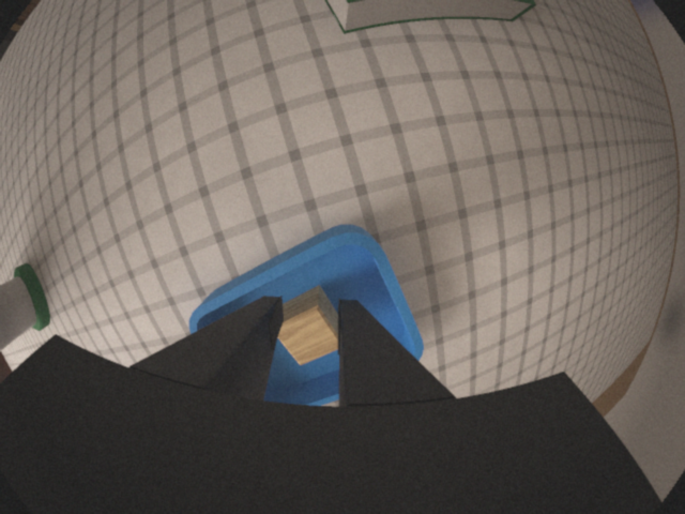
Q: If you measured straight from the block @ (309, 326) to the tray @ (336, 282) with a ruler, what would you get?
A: 0.036 metres
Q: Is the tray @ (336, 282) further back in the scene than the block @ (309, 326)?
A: yes
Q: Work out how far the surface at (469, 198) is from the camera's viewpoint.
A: 0.146 metres
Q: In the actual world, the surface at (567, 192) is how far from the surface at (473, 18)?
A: 0.159 metres
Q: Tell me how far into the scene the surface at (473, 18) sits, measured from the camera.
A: 0.106 metres
